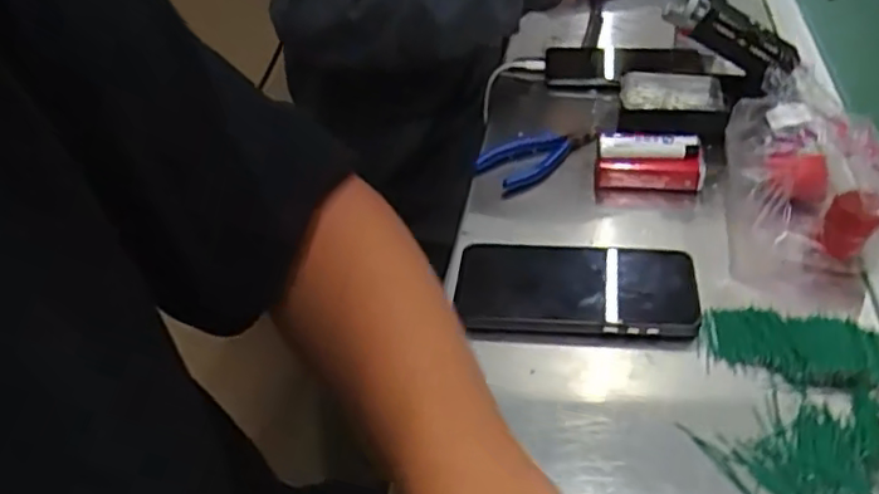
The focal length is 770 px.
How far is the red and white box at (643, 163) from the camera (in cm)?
64.4
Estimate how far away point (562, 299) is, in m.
0.524
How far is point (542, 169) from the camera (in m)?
0.670
